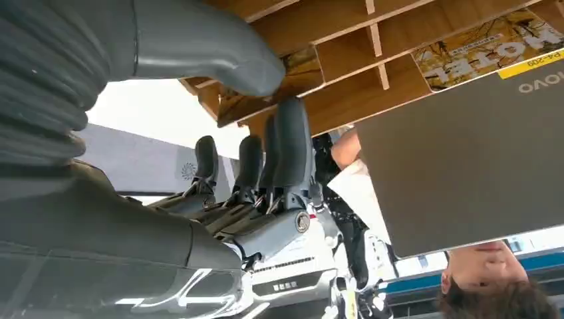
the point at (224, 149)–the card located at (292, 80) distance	474 millimetres
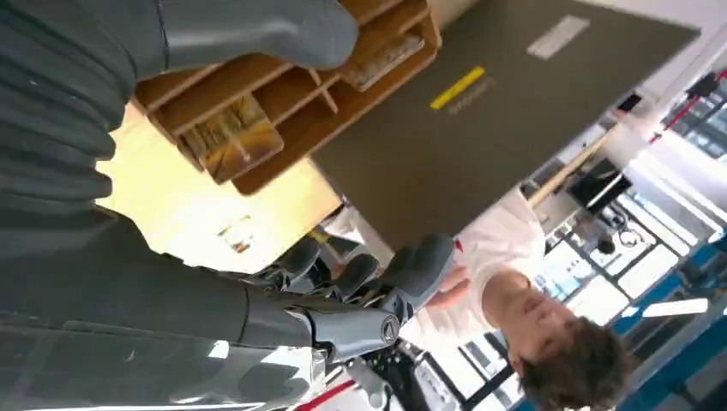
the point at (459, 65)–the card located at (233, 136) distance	304 millimetres
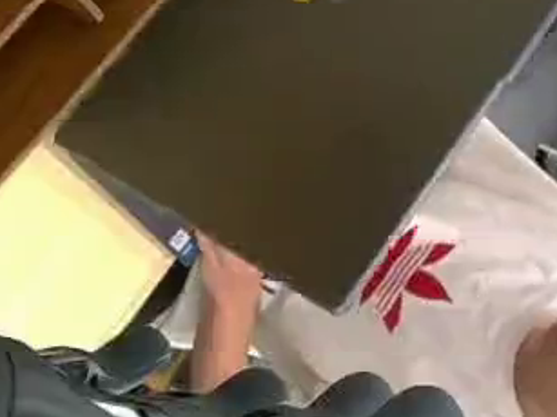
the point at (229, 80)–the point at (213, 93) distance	12 millimetres
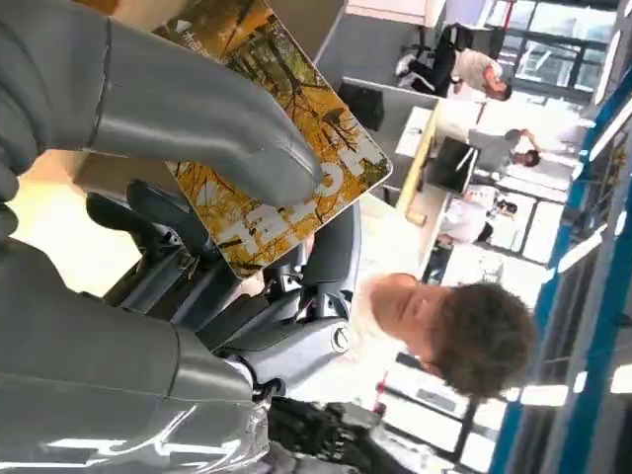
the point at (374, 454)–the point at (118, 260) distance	1649 millimetres
